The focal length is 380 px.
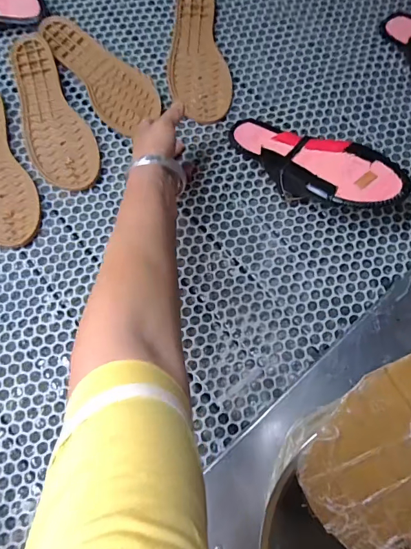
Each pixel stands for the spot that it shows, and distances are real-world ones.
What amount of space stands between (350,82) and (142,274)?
1.521 ft

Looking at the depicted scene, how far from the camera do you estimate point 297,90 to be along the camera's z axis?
0.556 meters

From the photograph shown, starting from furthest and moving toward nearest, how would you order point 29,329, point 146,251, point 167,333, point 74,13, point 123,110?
1. point 74,13
2. point 123,110
3. point 29,329
4. point 146,251
5. point 167,333

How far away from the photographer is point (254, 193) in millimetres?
516

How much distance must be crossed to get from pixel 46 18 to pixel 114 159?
24.5cm

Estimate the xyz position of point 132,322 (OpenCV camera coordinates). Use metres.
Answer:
(-0.050, 0.033, 0.262)

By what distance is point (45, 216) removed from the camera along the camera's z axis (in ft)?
1.655

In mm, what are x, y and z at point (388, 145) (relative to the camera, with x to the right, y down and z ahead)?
(255, -180, 535)

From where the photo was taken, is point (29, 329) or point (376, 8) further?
point (376, 8)

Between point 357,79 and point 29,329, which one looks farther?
point 357,79

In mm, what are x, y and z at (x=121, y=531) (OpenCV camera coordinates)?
(-32, 99, 148)

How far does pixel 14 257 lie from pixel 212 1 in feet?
1.577

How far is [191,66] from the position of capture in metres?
0.563

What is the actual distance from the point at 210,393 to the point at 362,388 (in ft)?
0.675

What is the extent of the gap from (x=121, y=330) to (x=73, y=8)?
1.903ft

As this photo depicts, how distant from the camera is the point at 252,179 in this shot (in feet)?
1.703

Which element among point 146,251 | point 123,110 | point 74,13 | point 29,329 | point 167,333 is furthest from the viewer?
point 74,13

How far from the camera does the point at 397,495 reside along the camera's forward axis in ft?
0.892

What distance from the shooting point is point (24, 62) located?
54.7 centimetres

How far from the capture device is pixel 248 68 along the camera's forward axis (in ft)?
1.880

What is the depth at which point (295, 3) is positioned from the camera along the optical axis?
0.602m

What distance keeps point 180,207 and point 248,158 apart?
0.383 ft
